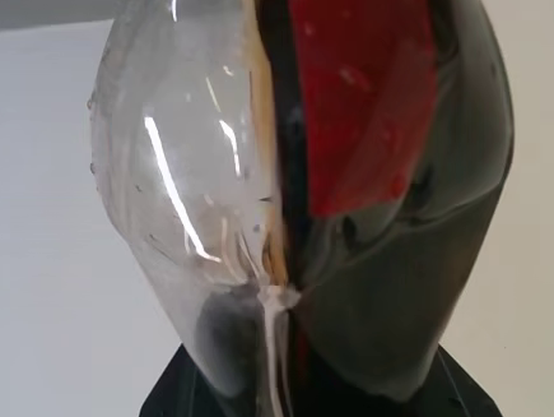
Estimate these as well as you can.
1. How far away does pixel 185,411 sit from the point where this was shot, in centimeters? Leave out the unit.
6.4
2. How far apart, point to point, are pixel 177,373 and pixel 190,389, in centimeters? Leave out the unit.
0.4
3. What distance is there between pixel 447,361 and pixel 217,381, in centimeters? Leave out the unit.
3.7
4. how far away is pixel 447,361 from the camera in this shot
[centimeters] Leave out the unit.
7.8
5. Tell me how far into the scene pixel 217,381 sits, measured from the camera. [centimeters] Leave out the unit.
6.3
